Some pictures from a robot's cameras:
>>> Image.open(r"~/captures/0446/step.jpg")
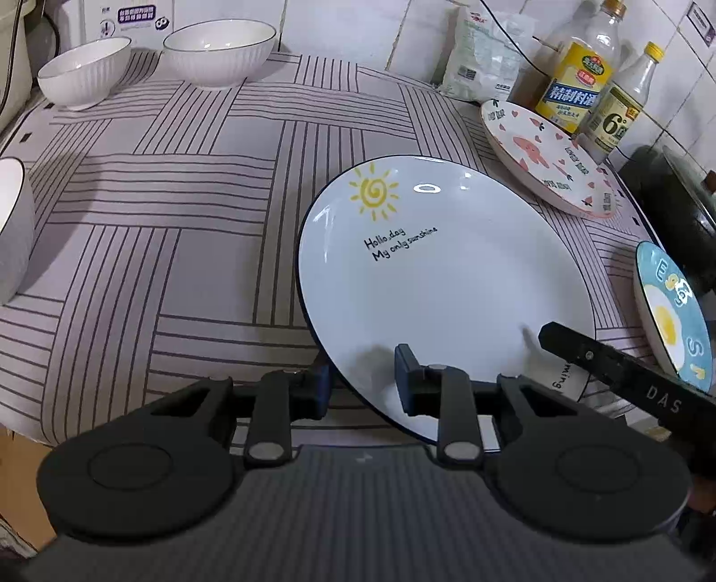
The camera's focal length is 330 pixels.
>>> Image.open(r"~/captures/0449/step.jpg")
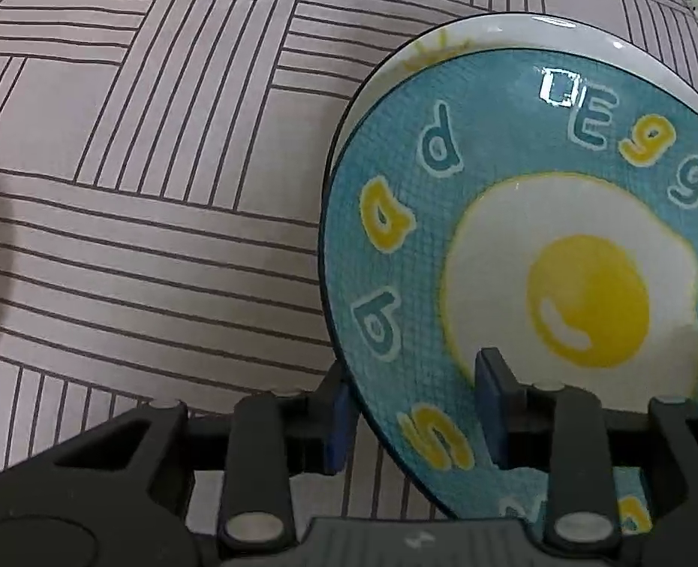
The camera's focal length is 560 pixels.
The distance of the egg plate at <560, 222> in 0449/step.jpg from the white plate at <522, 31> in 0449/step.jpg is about 8.2cm.
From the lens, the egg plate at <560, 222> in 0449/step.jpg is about 20.2cm away.
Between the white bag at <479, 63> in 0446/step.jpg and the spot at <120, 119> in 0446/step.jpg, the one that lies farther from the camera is the white bag at <479, 63> in 0446/step.jpg.
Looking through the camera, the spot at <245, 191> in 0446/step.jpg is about 22.1cm away.
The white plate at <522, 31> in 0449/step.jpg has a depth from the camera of 20.7cm.
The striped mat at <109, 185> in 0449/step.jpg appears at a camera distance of 21.1cm.
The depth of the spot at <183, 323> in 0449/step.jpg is 19.8cm.
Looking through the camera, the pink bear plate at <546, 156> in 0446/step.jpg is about 36.2cm away.
